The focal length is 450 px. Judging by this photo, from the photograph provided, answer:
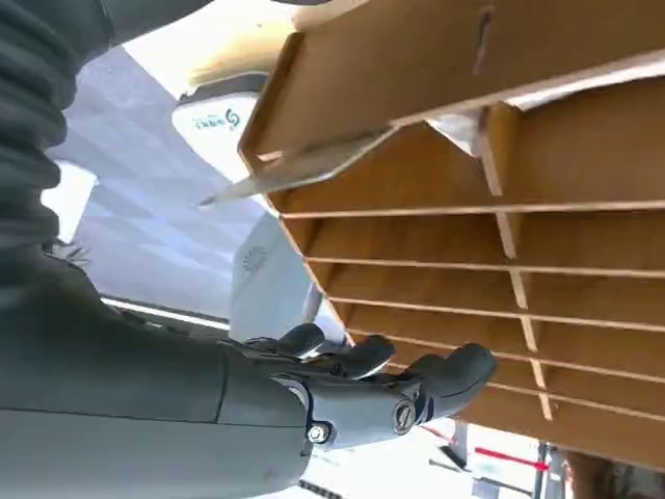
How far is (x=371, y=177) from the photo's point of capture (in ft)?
0.605

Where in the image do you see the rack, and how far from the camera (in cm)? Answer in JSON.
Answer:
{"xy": [582, 240], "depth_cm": 14.6}

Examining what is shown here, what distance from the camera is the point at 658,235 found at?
0.437ft

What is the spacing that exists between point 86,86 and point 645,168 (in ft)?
7.166

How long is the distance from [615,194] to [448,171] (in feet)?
0.186

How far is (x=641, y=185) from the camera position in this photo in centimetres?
11.9

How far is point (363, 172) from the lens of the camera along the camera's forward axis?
0.189m

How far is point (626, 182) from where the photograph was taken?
0.122 meters

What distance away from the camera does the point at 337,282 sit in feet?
0.765

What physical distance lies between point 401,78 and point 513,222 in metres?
0.064

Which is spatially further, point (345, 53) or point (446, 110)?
point (345, 53)

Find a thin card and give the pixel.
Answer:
[302, 172]

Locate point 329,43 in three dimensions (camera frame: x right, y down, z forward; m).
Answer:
(-0.001, -0.092, 0.201)

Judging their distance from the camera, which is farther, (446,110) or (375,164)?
(375,164)

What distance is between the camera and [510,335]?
0.194 m

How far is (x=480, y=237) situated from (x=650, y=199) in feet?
0.202

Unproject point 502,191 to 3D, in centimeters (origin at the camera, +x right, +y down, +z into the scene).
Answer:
(5.5, -1.9, 14.3)

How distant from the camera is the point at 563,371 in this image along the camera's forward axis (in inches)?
7.77
